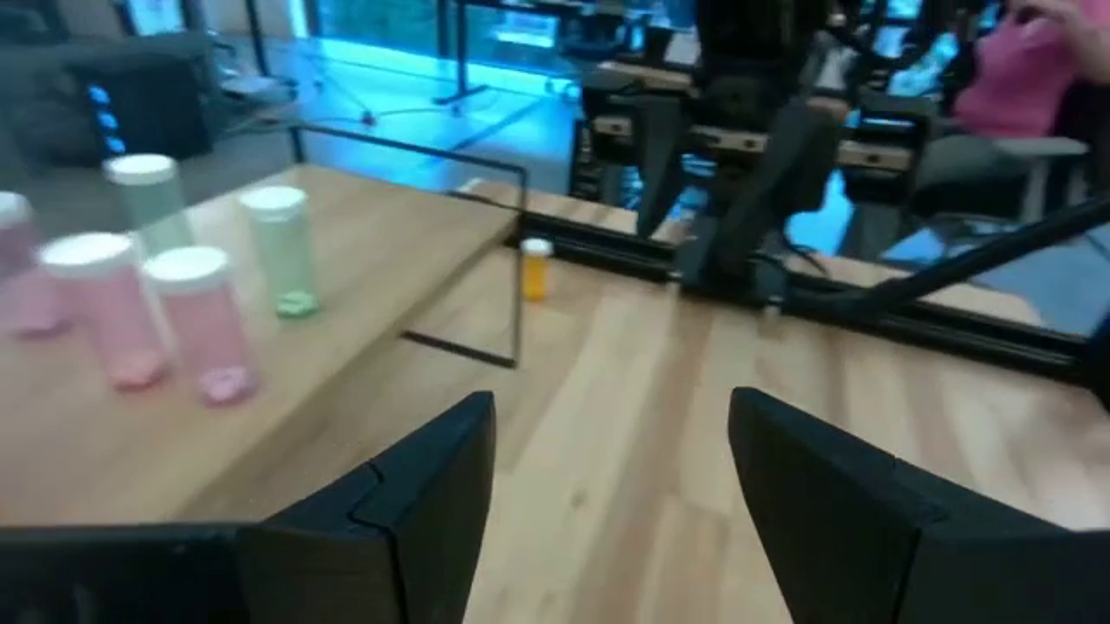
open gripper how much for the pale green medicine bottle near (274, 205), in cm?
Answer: Approx. 2.3 cm.
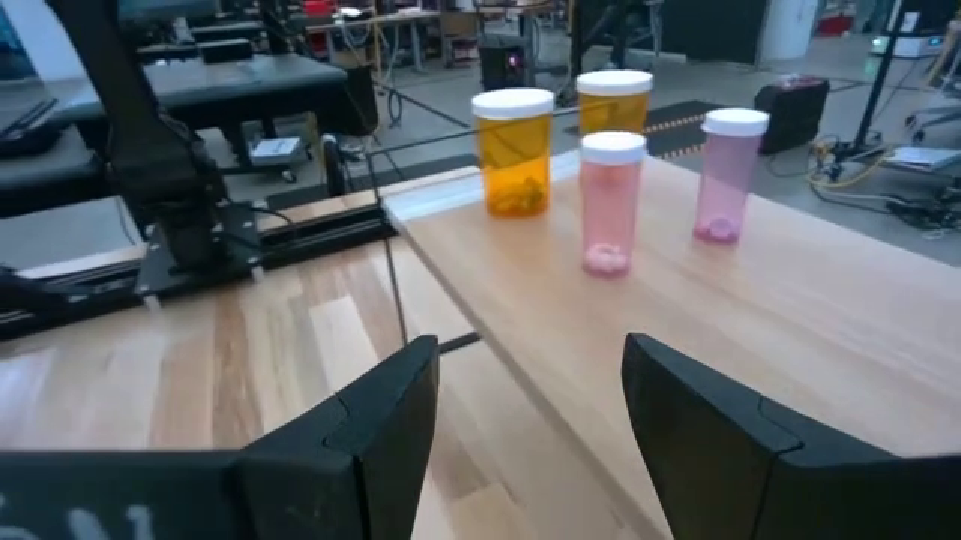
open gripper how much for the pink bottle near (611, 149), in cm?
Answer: Approx. 2.4 cm.
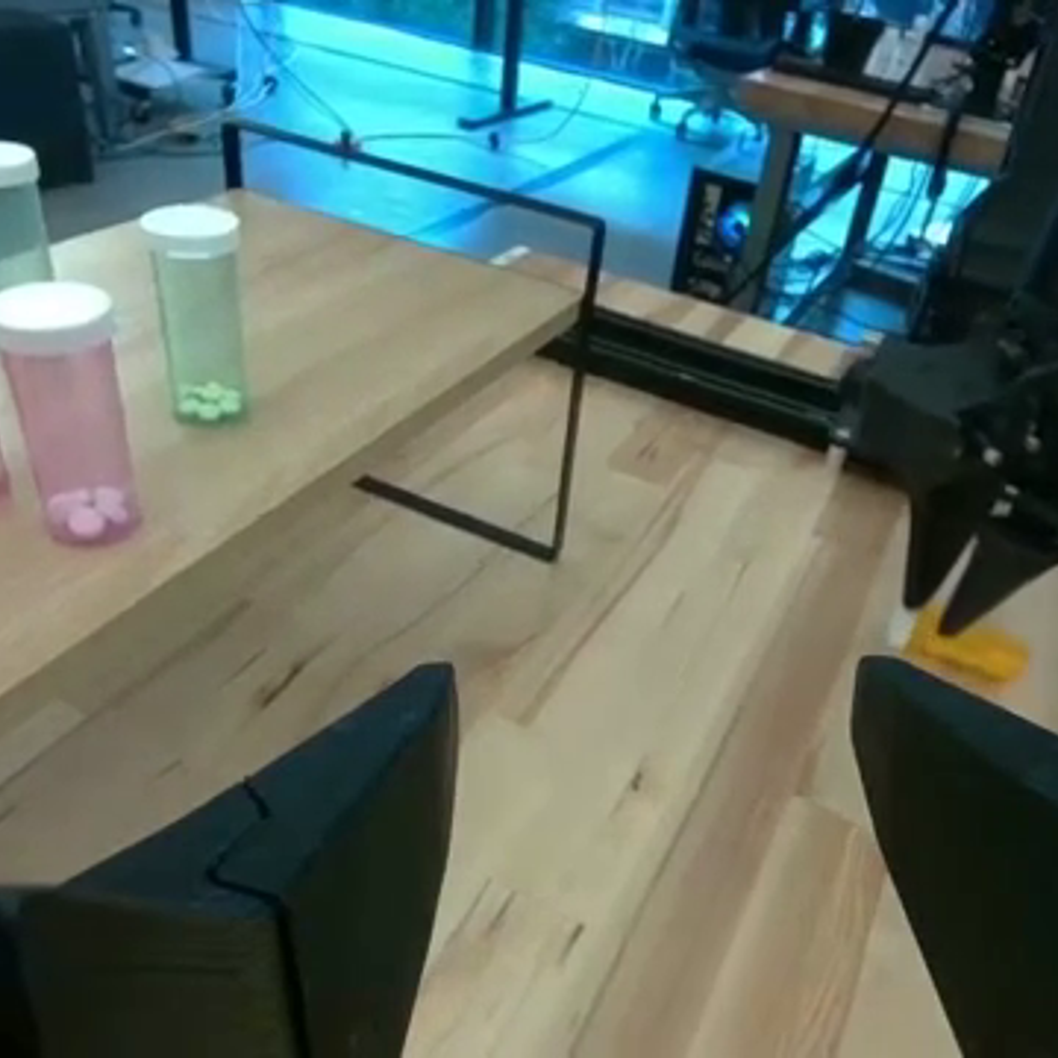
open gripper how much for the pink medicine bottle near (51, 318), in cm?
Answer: Approx. 2.3 cm.
